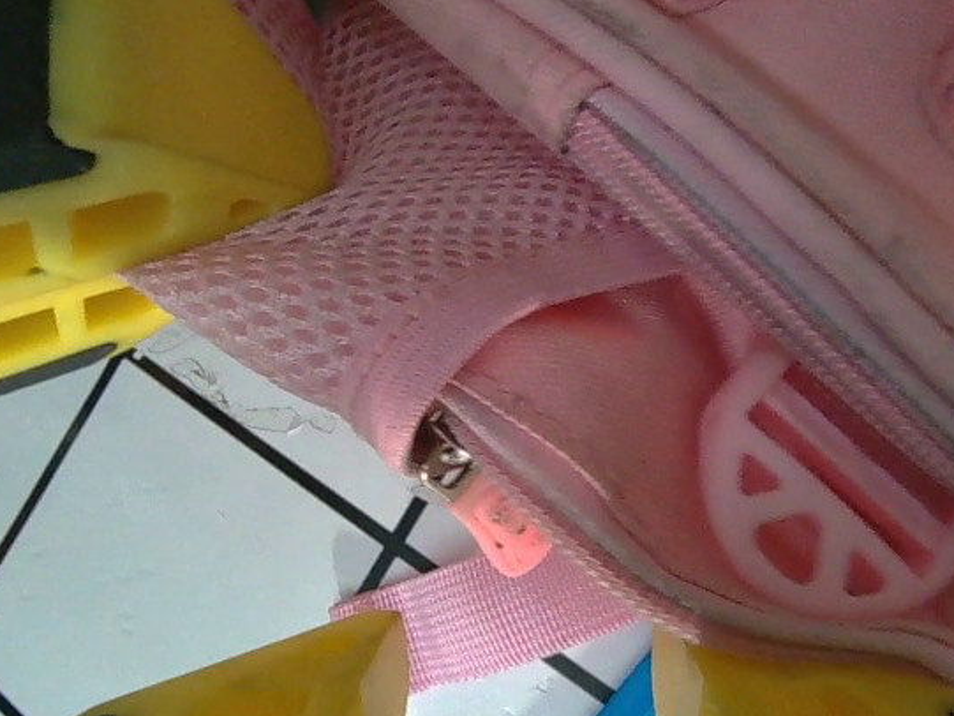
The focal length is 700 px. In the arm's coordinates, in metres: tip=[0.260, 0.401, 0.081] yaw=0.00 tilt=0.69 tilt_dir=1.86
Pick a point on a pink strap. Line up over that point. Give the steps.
Pink strap: pixel (478, 623)
Going straight down, the gripper lands at: (591, 597)
Error right in the picture: about -0.025 m
Error up in the picture: about -0.005 m
Picture right, in the arm's axes = (cos(yaw), sin(yaw)) = (cos(0.00), sin(0.00)) = (1.000, 0.000)
Picture up, in the arm's axes = (-sin(yaw), cos(yaw)) = (0.000, 1.000)
Move = error right * picture right + error up * picture up = -0.025 * (1.000, 0.000) + (-0.005) * (0.000, 1.000) = (-0.025, -0.005) m
Goal = tip + move = (0.260, 0.401) + (-0.025, -0.005) = (0.235, 0.396) m
Distance to move = sqrt((-0.025)^2 + (-0.005)^2) = 0.025 m
Lined up before the move (within 0.02 m)? 0.025 >= 0.02, so no
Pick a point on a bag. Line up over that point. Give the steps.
Bag: pixel (780, 152)
Going straight down, the gripper lands at: (591, 597)
Error right in the picture: about 0.035 m
Error up in the picture: about 0.054 m
Picture right, in the arm's axes = (cos(yaw), sin(yaw)) = (cos(0.00), sin(0.00)) = (1.000, 0.000)
Picture up, in the arm's axes = (-sin(yaw), cos(yaw)) = (0.000, 1.000)
Move = error right * picture right + error up * picture up = 0.035 * (1.000, 0.000) + 0.054 * (0.000, 1.000) = (0.035, 0.054) m
Goal = tip + move = (0.260, 0.401) + (0.035, 0.054) = (0.295, 0.455) m
Distance to move = sqrt(0.035^2 + 0.054^2) = 0.064 m
Lined up before the move (within 0.02 m)? 0.064 >= 0.02, so no
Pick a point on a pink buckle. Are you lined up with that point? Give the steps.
Pink buckle: pixel (815, 522)
Going straight down, the gripper lands at: (591, 597)
Error right in the picture: about 0.036 m
Error up in the picture: about 0.016 m
Picture right, in the arm's axes = (cos(yaw), sin(yaw)) = (cos(0.00), sin(0.00)) = (1.000, 0.000)
Picture up, in the arm's axes = (-sin(yaw), cos(yaw)) = (0.000, 1.000)
Move = error right * picture right + error up * picture up = 0.036 * (1.000, 0.000) + 0.016 * (0.000, 1.000) = (0.036, 0.016) m
Goal = tip + move = (0.260, 0.401) + (0.036, 0.016) = (0.296, 0.417) m
Distance to move = sqrt(0.036^2 + 0.016^2) = 0.039 m
Lined up (within 0.02 m)? 0.039 >= 0.02, so no
